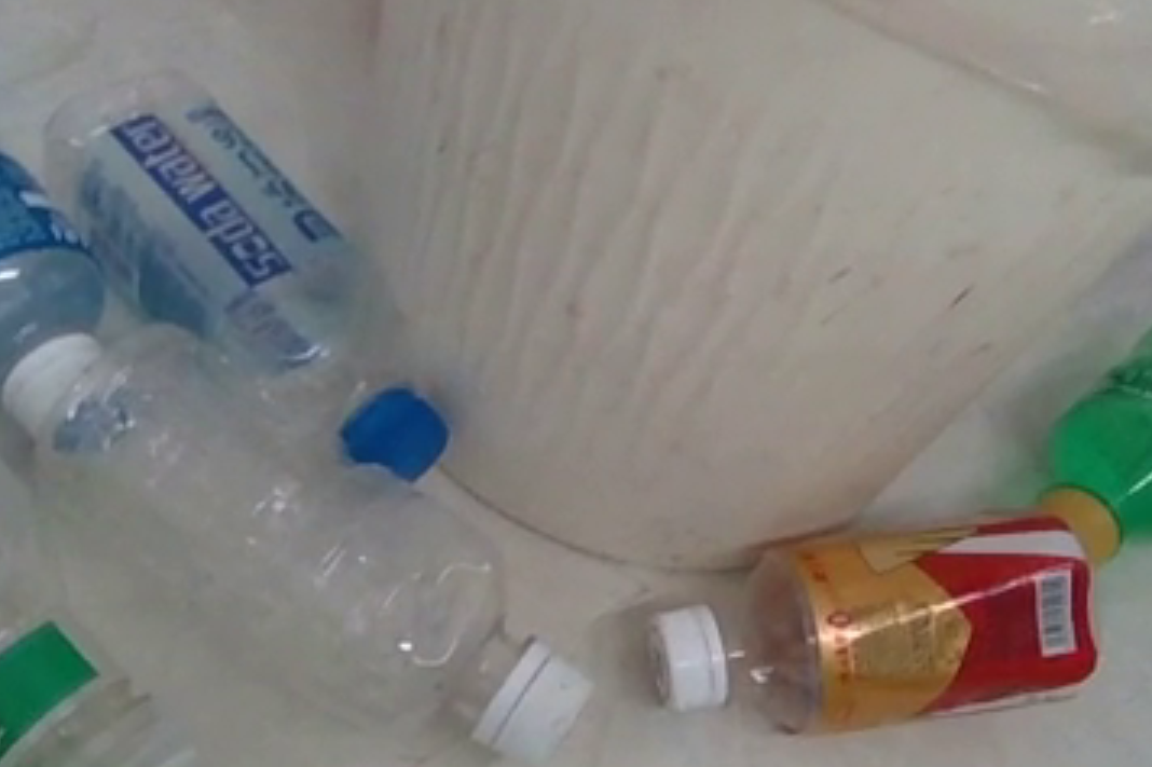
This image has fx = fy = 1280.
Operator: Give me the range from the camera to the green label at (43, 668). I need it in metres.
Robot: About 0.305 metres
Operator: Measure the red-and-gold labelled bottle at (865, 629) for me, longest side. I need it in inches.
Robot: About 5.2 inches
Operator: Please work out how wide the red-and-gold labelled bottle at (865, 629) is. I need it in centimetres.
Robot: About 5.5 centimetres
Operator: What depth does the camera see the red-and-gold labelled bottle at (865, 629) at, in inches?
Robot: About 14.5 inches
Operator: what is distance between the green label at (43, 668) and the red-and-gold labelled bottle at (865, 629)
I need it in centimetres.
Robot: About 22.1 centimetres
